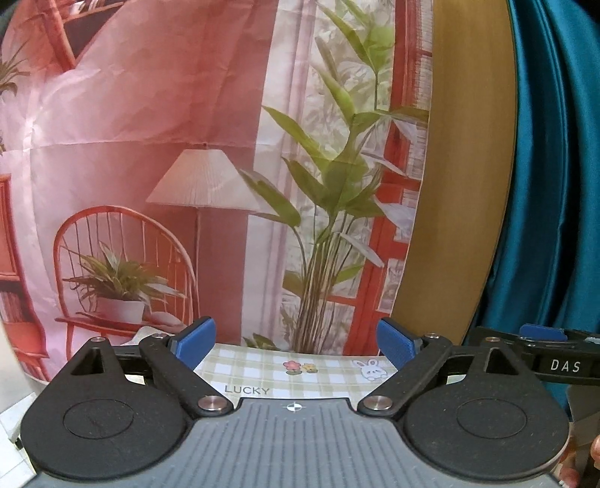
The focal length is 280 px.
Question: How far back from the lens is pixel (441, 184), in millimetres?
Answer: 650 mm

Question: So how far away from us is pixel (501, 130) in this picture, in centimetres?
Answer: 58.1 cm

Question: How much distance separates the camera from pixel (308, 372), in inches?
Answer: 24.4 in

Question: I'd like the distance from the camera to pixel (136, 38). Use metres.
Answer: 0.396 m

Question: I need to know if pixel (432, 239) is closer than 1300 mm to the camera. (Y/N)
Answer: Y

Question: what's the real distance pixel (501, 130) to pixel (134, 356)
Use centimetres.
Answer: 90.7 cm

